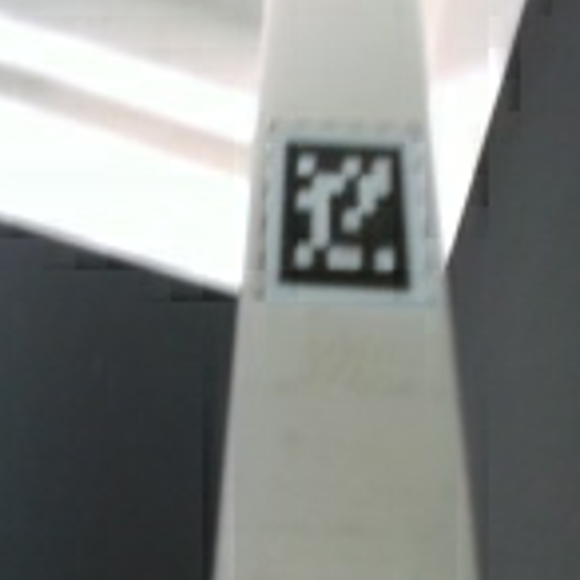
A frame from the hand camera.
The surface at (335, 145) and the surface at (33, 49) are 9.7 centimetres apart.
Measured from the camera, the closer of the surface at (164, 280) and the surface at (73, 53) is the surface at (73, 53).
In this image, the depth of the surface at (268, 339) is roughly 8.5 centimetres.
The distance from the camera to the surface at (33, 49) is 16.2 centimetres.
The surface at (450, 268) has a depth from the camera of 22.2 centimetres.
